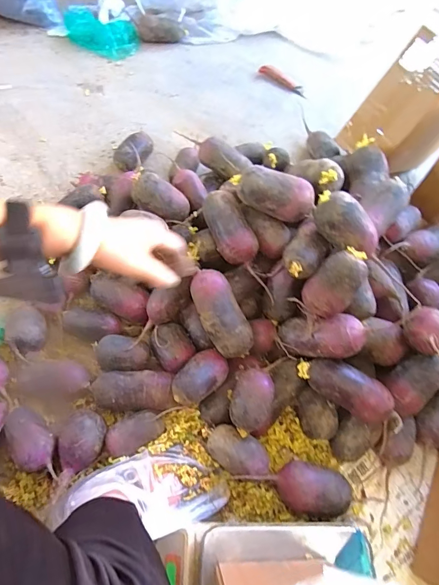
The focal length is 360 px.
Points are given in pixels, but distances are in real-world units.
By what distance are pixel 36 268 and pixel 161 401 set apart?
0.329m

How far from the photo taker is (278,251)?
61.3 cm

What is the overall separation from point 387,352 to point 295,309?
0.165m

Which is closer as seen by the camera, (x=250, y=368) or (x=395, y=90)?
(x=250, y=368)

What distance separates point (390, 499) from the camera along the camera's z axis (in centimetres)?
61.0

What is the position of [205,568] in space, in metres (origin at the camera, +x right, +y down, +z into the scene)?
(-0.019, 0.355, 0.475)

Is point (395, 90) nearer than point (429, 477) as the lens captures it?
No

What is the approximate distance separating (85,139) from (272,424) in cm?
78.5

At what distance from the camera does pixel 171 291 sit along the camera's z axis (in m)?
0.619

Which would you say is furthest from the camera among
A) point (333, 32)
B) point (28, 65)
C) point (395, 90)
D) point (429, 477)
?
point (333, 32)

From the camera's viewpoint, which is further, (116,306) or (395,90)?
(395,90)

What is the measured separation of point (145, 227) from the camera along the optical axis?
38.0cm

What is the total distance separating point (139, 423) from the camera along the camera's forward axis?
568 millimetres

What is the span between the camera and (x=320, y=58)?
42.85 inches

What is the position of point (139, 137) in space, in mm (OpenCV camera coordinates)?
(-186, -357, 820)

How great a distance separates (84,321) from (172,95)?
706 mm

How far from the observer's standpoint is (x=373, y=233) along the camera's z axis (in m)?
0.542

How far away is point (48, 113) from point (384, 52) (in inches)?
41.03

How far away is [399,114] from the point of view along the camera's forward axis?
728mm

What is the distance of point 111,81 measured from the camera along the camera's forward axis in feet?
3.287

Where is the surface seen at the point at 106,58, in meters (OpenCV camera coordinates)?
(-0.337, -0.695, 1.046)

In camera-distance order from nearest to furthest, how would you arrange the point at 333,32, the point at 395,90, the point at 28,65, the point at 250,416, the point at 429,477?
the point at 250,416 < the point at 429,477 < the point at 395,90 < the point at 28,65 < the point at 333,32

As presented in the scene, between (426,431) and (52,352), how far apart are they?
664 millimetres
